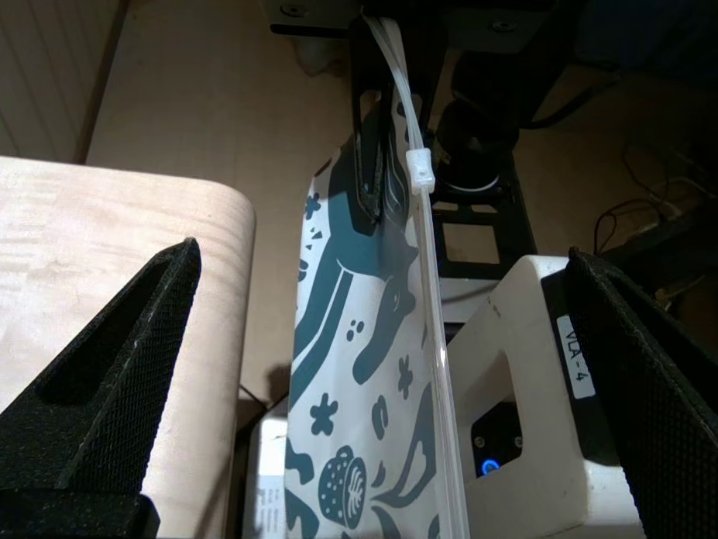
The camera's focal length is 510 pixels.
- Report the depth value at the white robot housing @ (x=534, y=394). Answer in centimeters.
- Approximately 26.1 centimeters.
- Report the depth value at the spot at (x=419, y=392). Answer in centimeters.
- Approximately 13.9 centimeters.
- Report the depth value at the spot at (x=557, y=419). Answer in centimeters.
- Approximately 23.9 centimeters.
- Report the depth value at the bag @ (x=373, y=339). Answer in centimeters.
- Approximately 17.7 centimeters.
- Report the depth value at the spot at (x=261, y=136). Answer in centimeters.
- Approximately 141.0 centimeters.
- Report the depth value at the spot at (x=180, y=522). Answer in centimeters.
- Approximately 25.4 centimeters.
